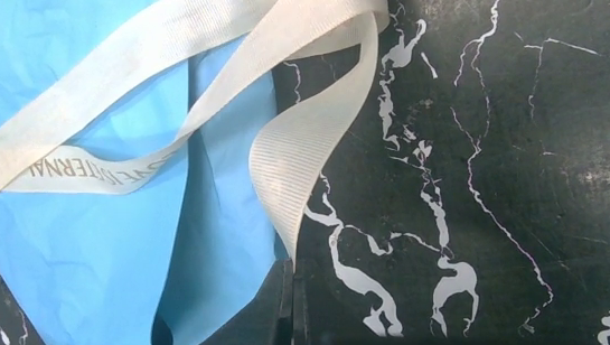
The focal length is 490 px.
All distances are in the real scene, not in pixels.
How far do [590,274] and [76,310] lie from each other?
0.237 m

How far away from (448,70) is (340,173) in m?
0.063

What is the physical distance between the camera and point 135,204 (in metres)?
0.211

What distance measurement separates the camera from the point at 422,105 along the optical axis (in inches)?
7.83

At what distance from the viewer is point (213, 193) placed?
21.2 cm

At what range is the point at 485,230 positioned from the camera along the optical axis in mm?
199

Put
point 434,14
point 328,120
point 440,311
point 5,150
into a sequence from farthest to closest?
point 5,150 → point 440,311 → point 434,14 → point 328,120

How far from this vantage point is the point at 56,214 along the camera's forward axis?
237mm

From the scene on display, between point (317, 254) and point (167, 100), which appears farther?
point (317, 254)

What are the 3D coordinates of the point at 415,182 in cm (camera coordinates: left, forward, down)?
(-4.7, 20.7, 0.4)

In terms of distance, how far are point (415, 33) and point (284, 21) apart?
54 mm

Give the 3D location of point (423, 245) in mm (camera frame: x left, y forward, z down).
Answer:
(-52, 212, 32)

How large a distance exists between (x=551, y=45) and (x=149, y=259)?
0.590ft

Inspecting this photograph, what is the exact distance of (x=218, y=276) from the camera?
8.77 inches

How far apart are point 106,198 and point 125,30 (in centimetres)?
7.4

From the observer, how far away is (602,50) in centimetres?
17.0

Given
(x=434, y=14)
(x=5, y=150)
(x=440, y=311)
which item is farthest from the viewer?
(x=5, y=150)

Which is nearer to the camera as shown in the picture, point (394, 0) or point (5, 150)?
point (394, 0)

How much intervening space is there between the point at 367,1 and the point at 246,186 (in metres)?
0.088

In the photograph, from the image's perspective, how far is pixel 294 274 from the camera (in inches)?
4.98

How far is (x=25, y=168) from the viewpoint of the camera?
240mm

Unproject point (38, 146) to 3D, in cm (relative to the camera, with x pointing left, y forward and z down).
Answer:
(12.8, 23.2, -1.2)

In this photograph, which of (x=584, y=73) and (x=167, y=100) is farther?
(x=167, y=100)
